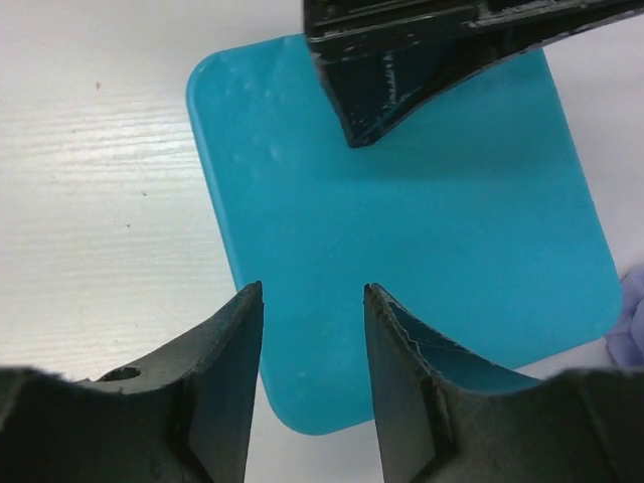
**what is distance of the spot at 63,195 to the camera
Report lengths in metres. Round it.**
0.25 metres.

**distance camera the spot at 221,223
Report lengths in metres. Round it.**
0.20 metres.

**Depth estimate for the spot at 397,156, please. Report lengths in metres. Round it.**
0.21 metres.

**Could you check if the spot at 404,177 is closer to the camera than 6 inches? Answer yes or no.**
No.

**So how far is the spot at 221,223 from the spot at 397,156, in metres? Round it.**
0.09 metres.

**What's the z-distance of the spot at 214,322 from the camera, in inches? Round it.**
4 inches.

